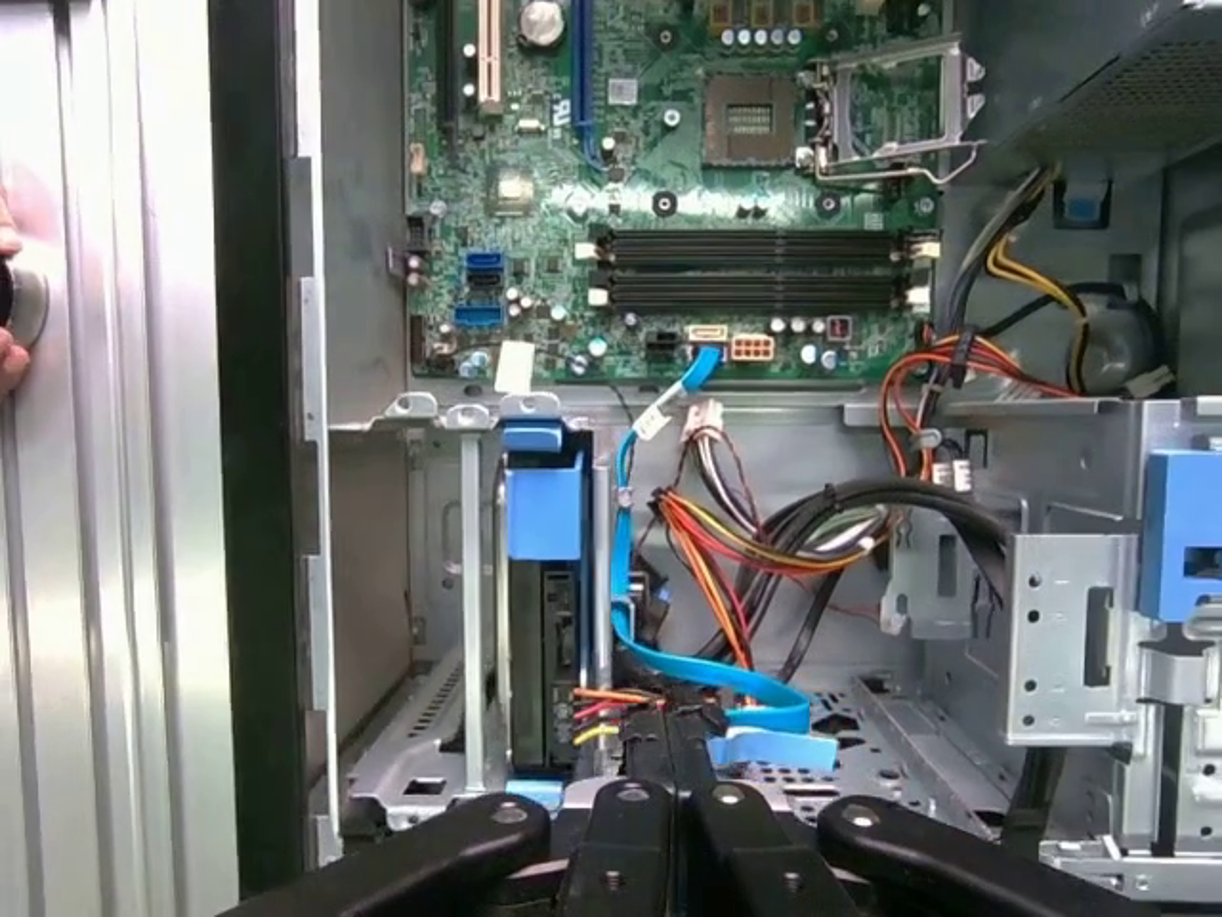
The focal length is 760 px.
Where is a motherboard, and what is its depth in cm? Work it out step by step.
Pixel: (621, 211)
Edges: (407, 191), (936, 191)
Apparent size = 936 - 407 = 529 px
Real size ≈ 24.4 cm
Distance from the camera = focal length * real size / apparent size = 760 * 24.4 / 529 = 35.1 cm
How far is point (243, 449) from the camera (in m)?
0.202
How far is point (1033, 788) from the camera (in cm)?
23.0
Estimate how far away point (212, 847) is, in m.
0.395
